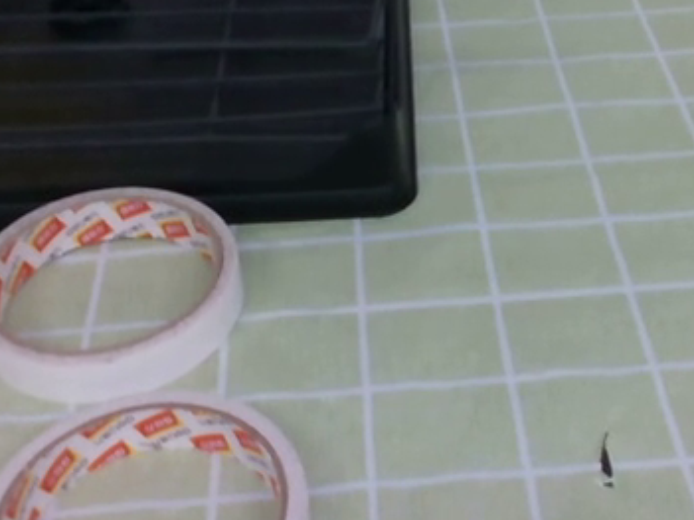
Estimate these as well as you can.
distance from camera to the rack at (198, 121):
48.8 centimetres
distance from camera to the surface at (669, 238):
45.0 centimetres
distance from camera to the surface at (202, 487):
37.2 centimetres
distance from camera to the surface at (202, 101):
51.4 centimetres
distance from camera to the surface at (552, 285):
43.2 centimetres
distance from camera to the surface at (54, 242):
45.7 centimetres
